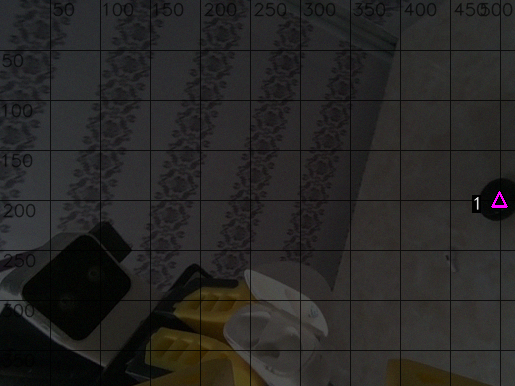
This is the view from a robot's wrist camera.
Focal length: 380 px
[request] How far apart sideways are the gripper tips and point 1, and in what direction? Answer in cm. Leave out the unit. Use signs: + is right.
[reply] 21.5
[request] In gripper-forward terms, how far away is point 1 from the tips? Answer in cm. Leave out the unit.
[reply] 32.4
